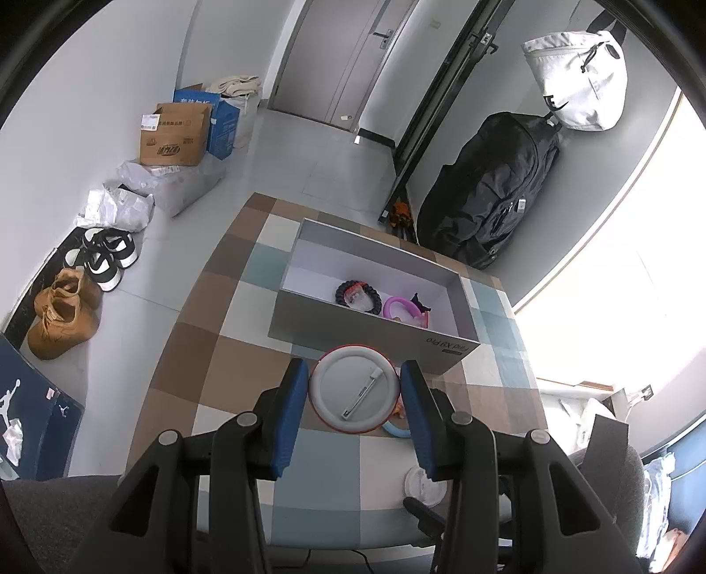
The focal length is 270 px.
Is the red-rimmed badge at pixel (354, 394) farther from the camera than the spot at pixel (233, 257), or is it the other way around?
The spot at pixel (233, 257) sits farther back.
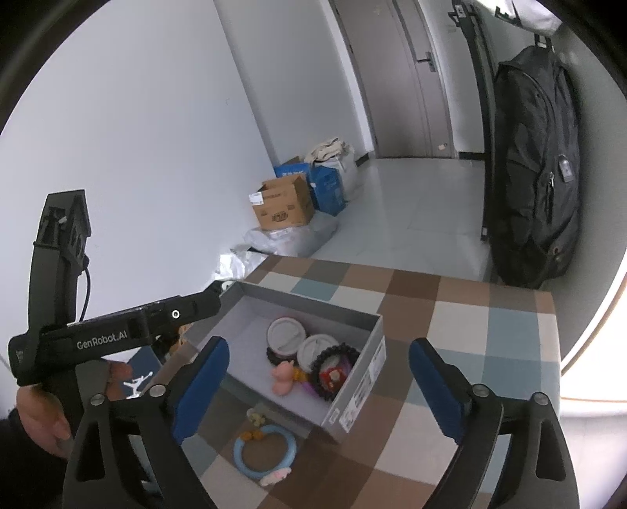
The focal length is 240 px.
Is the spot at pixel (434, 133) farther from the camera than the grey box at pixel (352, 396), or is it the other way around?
The spot at pixel (434, 133) sits farther back.
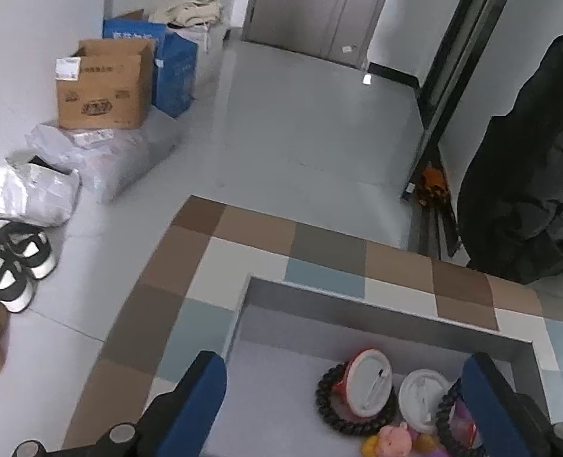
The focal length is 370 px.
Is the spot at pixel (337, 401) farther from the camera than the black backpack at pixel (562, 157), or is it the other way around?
The black backpack at pixel (562, 157) sits farther back.
